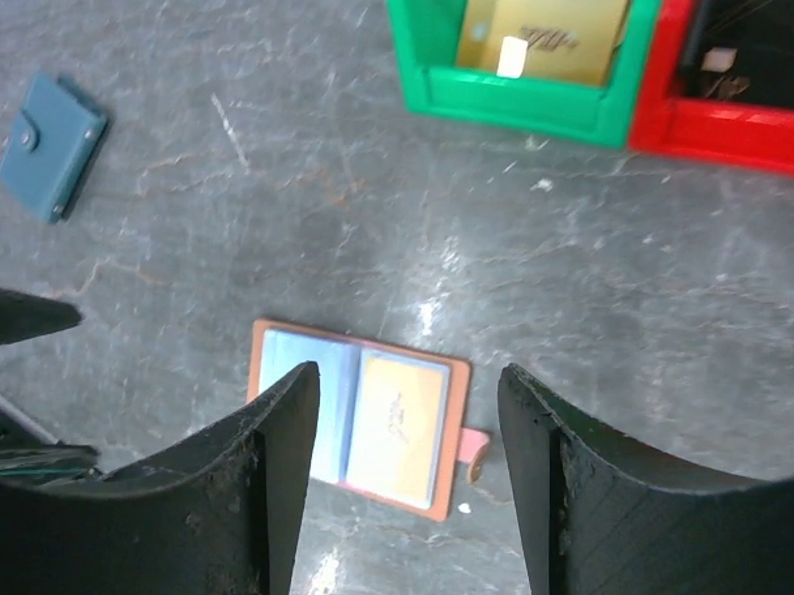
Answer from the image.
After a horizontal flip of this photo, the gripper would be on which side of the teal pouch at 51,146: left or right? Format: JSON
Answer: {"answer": "left"}
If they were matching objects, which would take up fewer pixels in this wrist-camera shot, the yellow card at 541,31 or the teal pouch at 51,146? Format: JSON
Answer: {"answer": "the teal pouch"}
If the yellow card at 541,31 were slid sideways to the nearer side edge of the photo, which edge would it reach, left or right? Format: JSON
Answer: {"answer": "right"}
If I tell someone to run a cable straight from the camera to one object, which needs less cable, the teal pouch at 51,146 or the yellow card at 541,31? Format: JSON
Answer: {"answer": "the yellow card"}
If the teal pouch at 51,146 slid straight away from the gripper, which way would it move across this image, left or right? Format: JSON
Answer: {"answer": "left"}
